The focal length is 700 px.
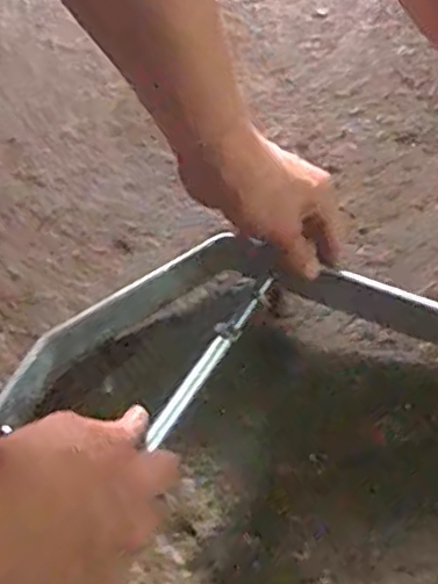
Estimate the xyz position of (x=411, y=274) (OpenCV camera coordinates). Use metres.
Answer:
(0.166, -0.015, 0.595)

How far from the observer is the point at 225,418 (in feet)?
1.715

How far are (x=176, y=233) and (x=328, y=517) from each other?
0.267 metres

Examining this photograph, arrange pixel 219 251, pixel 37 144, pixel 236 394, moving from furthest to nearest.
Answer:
pixel 37 144
pixel 219 251
pixel 236 394

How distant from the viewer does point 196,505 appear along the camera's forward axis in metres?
0.497

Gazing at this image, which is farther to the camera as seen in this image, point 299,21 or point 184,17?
point 299,21

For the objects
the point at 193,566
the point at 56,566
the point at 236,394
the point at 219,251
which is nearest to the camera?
the point at 56,566

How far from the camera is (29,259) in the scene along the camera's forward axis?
609 mm

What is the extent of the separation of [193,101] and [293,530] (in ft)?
0.959

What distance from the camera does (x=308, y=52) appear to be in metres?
0.747

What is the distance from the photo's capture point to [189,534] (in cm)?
48.9

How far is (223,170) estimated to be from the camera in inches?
17.13

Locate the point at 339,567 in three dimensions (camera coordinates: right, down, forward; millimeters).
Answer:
(80, 180, 476)

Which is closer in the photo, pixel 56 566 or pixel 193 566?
pixel 56 566

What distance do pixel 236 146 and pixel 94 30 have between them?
0.352ft

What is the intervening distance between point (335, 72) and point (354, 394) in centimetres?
36.9

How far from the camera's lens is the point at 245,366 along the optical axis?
54.4 centimetres

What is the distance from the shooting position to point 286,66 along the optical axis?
73.8cm

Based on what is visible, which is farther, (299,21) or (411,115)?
(299,21)

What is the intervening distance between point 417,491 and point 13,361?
1.040ft

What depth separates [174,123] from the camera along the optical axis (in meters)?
0.430

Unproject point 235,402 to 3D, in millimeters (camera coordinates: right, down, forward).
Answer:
(13, 81, 529)

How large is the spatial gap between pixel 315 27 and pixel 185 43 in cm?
44.3
